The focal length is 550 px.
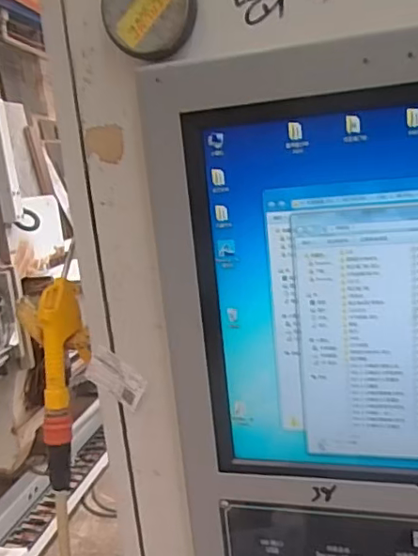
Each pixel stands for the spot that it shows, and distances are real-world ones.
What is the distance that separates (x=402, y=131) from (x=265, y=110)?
95 millimetres

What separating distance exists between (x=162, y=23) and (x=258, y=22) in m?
0.068

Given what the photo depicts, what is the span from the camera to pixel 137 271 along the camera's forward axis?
46.9 centimetres

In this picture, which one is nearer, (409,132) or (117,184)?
(409,132)

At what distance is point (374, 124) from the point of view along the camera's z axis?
0.378m

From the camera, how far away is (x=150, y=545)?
531 millimetres

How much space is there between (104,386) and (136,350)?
5.0 cm

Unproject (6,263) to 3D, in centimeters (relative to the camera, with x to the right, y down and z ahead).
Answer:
(-73.3, -5.2, 201.2)

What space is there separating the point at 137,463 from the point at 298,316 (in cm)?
21.8

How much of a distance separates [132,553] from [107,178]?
36.4 centimetres

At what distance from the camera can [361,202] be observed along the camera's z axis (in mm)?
393

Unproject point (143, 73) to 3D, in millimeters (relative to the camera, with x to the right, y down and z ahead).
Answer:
(-47, -145, 401)

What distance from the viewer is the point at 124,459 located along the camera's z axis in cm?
51.8

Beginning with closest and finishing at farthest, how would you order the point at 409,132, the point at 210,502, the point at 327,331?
the point at 409,132 < the point at 327,331 < the point at 210,502

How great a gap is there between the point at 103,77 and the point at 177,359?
0.749ft

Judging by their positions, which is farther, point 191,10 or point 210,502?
point 210,502

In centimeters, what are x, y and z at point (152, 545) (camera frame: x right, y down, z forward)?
(-5.5, 26.0, 53.1)

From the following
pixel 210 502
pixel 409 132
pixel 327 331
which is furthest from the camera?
pixel 210 502

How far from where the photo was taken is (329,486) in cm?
44.3

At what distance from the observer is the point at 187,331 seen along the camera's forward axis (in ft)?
1.461

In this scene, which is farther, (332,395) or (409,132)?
(332,395)

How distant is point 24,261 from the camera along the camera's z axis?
211.7cm

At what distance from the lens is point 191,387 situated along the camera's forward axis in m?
0.457
